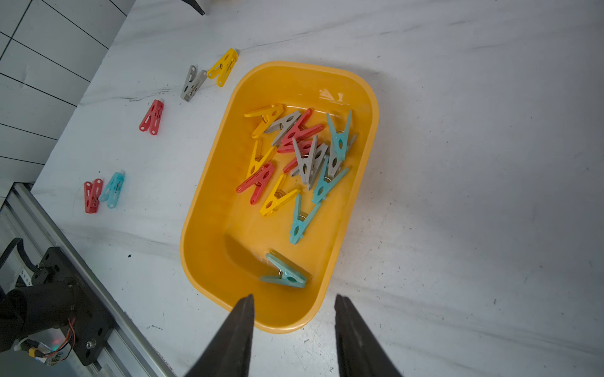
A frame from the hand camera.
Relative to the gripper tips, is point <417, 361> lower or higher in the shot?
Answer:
Point <417, 361> is lower in the shot.
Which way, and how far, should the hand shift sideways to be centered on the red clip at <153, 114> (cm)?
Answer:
For the red clip at <153, 114>: 24.2 centimeters left.
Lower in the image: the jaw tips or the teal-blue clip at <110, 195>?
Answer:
In the image, the jaw tips appear lower than the teal-blue clip at <110, 195>.
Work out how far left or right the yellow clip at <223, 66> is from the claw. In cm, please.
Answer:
It comes to 11.7 centimeters left.
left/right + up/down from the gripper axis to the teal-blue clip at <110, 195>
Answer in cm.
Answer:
Shift 31.2 centimeters left and 7.9 centimeters down.
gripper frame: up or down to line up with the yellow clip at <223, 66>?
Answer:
Shift up.
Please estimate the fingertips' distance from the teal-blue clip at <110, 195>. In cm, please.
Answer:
Approximately 40.5 centimeters.
